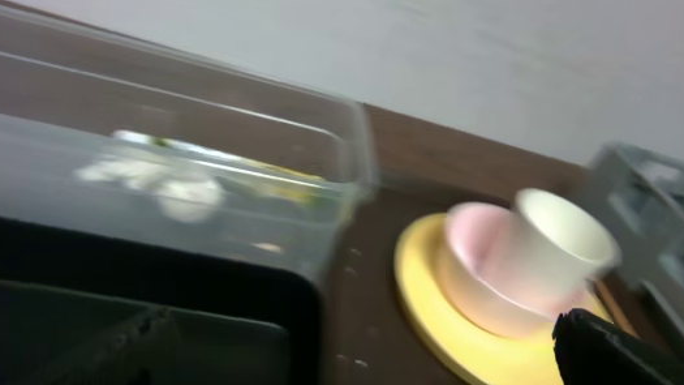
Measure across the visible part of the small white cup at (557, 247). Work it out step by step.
Actual span ≈ 8.9 cm
Endpoints: (529, 306), (578, 206)
Apparent span = sqrt((578 - 529)^2 + (306 - 206)^2) = 111 px
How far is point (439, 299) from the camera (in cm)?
32.9
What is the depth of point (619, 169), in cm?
46.6
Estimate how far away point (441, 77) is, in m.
0.599
